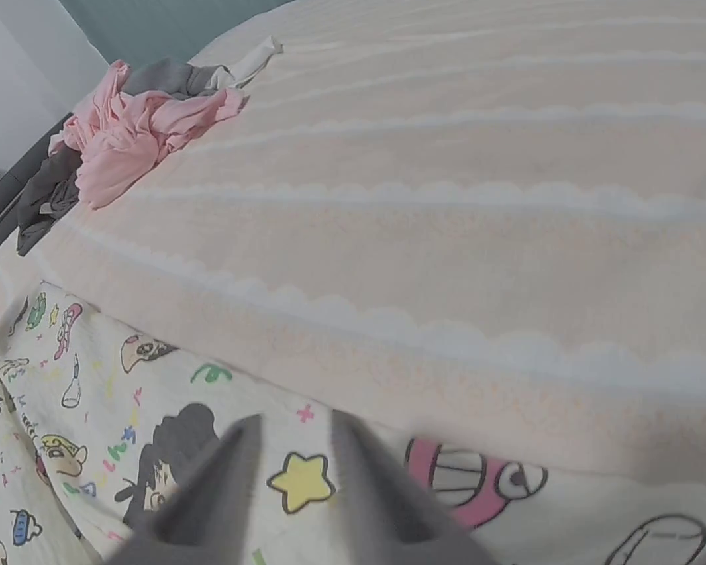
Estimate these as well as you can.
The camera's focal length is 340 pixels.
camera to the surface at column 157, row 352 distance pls About 167 millimeters.
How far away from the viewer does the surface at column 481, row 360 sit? About 127 millimeters.
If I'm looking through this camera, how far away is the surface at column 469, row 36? About 281 millimeters.
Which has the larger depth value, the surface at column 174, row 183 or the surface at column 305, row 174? The surface at column 174, row 183.
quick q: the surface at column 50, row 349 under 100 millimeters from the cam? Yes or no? No.
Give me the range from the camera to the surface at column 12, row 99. About 1287 millimeters.
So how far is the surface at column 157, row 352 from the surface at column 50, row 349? About 164 millimeters.
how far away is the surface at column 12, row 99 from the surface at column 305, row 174 About 2548 millimeters.
